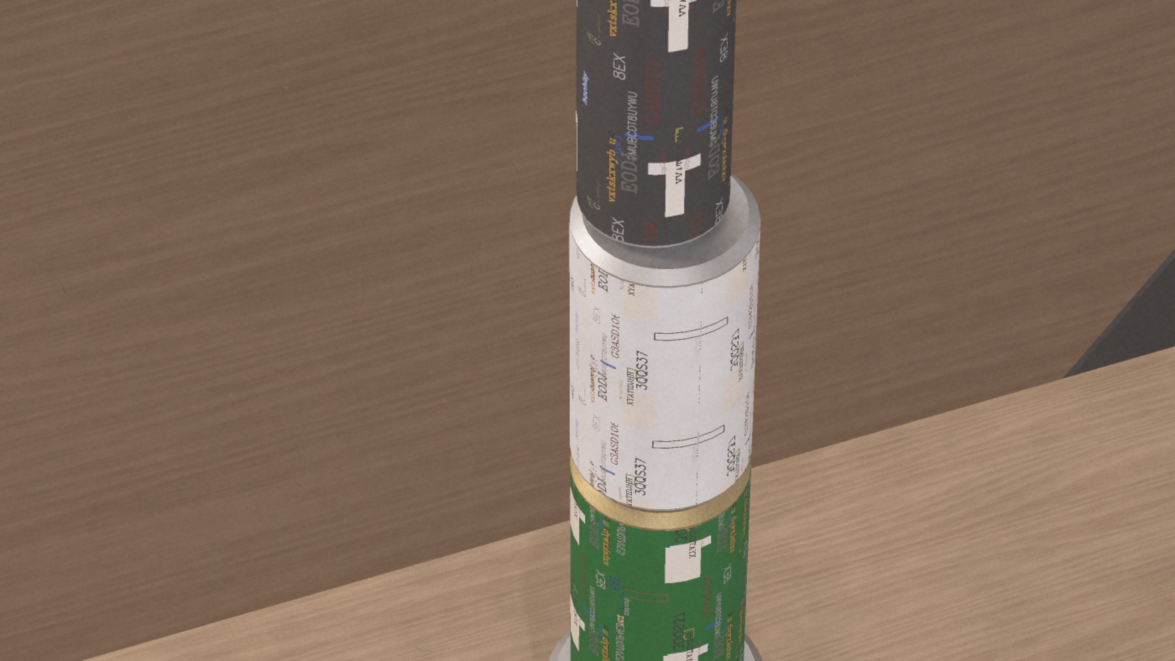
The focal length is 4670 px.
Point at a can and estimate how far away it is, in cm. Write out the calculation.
Position in the image: (658, 577)
Endpoints: (570, 557), (747, 557)
Apparent size = 747 − 570 = 177 px
Physical size ≈ 6.5 cm
Depth = focal length × physical size / apparent size = 4670 × 6.5 / 177 = 171.5 cm
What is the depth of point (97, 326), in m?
3.183
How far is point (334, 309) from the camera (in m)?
3.195
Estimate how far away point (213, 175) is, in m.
3.288
